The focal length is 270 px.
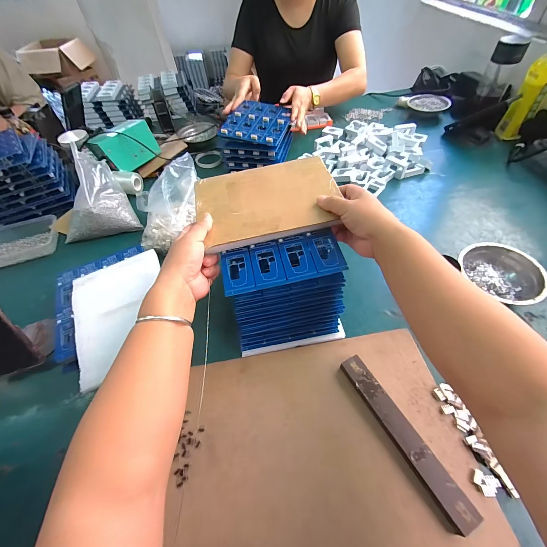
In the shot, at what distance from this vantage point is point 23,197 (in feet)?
2.128

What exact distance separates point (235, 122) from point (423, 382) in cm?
72.1

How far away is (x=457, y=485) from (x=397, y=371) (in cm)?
13.5

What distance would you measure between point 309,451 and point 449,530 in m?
0.165

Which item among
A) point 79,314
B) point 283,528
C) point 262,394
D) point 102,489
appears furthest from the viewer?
point 79,314

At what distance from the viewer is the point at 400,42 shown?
41.89 inches

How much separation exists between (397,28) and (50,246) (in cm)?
141.9

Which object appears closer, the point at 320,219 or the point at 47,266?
the point at 320,219

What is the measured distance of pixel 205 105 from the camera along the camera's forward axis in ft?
6.210

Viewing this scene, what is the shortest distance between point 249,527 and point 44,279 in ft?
2.101

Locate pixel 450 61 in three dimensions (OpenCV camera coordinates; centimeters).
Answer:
(63.3, -75.9, 94.8)

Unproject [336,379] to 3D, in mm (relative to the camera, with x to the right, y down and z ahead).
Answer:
(93, 157, 393)

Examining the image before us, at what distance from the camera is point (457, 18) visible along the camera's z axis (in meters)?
0.878

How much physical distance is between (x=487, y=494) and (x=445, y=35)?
130.4 cm

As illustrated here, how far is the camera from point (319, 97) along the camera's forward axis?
774 millimetres

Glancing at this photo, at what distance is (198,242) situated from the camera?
0.341 meters

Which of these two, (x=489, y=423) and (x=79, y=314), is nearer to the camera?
(x=489, y=423)

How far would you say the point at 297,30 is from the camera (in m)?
0.844

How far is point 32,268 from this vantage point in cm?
61.3

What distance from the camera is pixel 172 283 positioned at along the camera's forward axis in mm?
315

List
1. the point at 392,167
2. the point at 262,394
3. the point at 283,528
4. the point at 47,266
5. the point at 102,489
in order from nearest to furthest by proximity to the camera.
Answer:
1. the point at 102,489
2. the point at 283,528
3. the point at 262,394
4. the point at 47,266
5. the point at 392,167

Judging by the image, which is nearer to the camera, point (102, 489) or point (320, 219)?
point (102, 489)

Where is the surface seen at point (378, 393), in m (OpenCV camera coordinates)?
(0.145, 0.166, 0.367)
